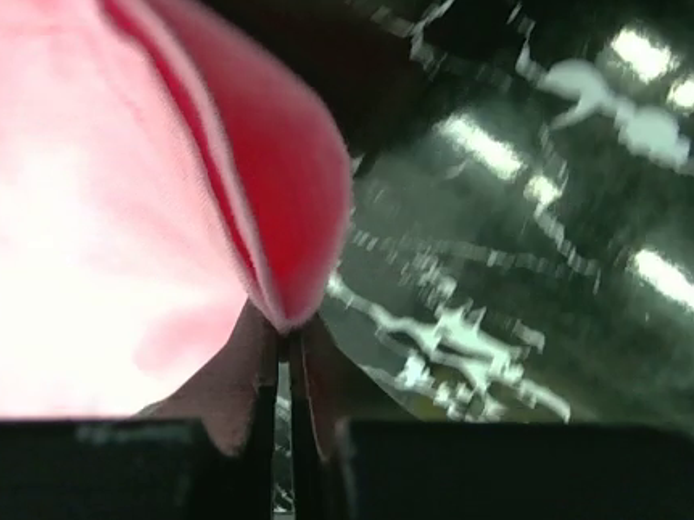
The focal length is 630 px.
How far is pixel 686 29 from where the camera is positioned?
0.320 feet

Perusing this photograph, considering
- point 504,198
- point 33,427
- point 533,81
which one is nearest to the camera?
point 33,427

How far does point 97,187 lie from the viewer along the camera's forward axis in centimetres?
18.6

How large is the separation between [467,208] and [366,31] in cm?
4.9

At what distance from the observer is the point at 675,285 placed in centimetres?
14.2

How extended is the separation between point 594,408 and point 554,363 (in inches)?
0.96

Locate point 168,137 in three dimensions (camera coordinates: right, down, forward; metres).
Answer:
(-0.043, -0.030, 0.149)

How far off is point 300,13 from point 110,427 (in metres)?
0.103

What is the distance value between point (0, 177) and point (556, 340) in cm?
18.9

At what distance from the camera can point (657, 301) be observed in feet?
0.487

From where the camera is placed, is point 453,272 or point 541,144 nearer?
point 541,144

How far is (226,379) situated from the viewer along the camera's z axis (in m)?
0.091

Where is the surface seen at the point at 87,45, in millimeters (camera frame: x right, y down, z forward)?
(-61, -50, 141)

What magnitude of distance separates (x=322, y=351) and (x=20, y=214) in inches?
6.77

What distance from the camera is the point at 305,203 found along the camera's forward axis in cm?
13.9

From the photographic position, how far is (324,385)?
0.090 m

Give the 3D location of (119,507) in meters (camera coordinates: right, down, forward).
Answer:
(-0.011, 0.012, 0.031)

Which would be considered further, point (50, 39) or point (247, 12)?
point (50, 39)

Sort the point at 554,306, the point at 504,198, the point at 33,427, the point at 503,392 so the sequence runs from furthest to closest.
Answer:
the point at 503,392 > the point at 554,306 > the point at 504,198 > the point at 33,427

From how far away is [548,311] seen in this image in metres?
0.167

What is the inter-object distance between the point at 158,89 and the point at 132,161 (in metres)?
0.035

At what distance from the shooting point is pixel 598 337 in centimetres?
16.8

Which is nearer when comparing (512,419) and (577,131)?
(577,131)
